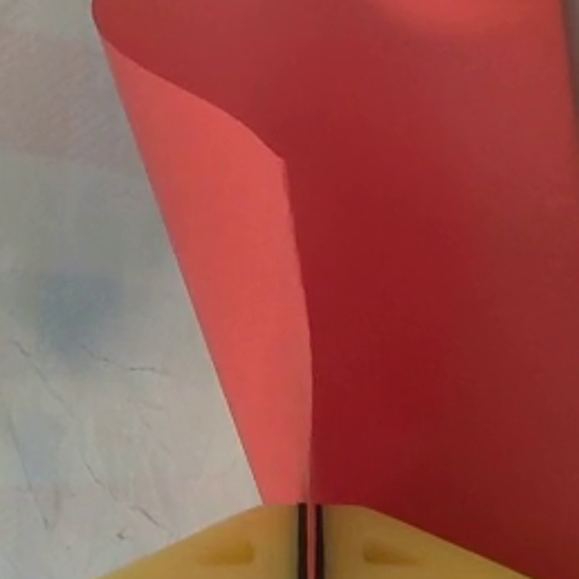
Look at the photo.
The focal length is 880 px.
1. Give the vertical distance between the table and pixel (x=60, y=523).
0.0 inches
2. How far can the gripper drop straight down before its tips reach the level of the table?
0.7 inches
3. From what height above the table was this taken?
3.0 inches
